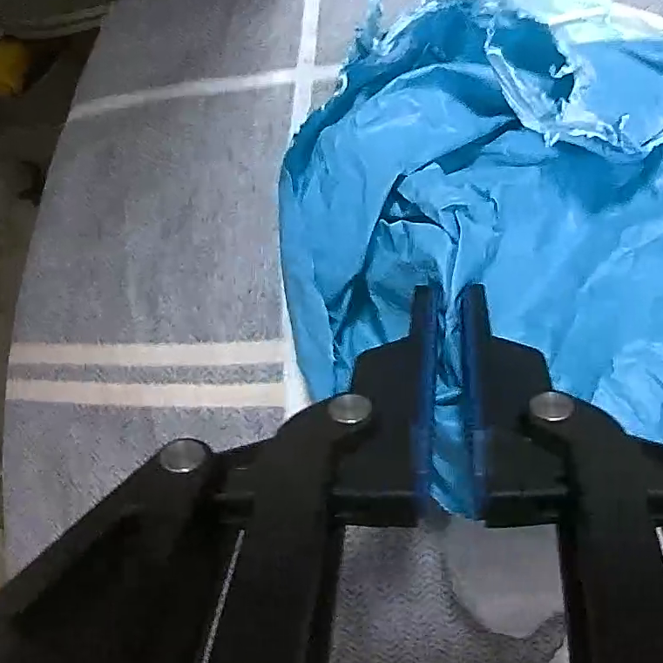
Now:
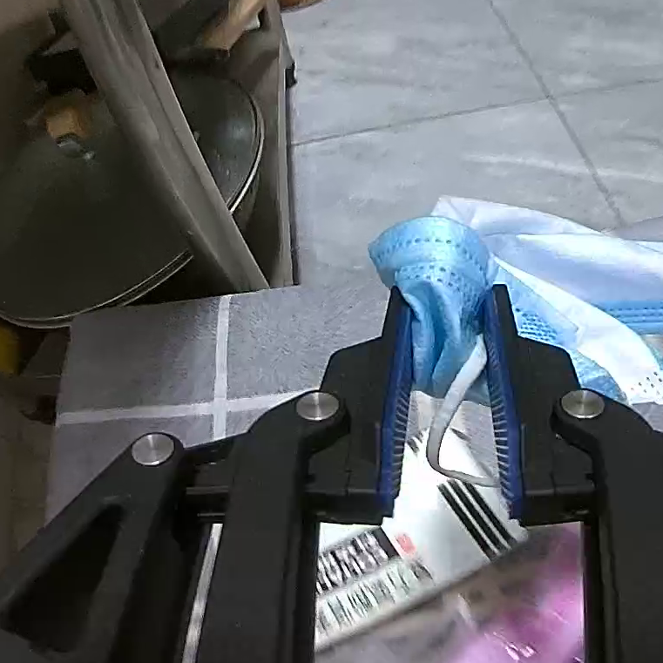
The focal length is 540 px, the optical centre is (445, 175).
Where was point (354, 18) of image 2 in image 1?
out of view
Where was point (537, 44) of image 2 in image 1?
out of view
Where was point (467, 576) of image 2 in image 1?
hidden
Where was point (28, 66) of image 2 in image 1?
out of view
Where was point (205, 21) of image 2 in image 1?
out of view
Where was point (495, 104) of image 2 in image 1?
out of view
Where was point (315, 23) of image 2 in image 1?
out of view
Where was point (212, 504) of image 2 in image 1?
on the gripper
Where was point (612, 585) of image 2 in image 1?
on the gripper
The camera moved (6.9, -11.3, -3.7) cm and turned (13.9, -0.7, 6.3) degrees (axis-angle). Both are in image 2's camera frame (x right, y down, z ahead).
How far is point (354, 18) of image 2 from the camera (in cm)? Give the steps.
Match in image 1: out of view, so can't triangulate
Estimated depth ~ 102.2 cm
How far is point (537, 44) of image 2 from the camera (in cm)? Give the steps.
Match in image 1: out of view, so can't triangulate
Estimated depth ~ 91.8 cm
